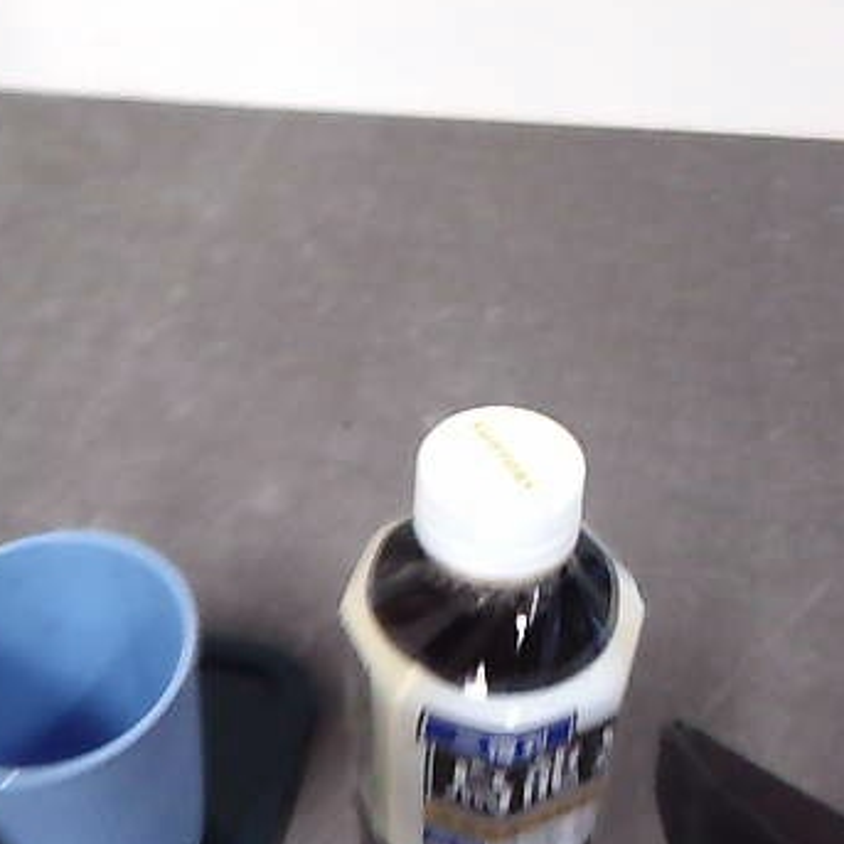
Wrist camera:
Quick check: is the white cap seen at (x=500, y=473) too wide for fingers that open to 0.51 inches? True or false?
True.

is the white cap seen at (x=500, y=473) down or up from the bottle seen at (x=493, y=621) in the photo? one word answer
Up.

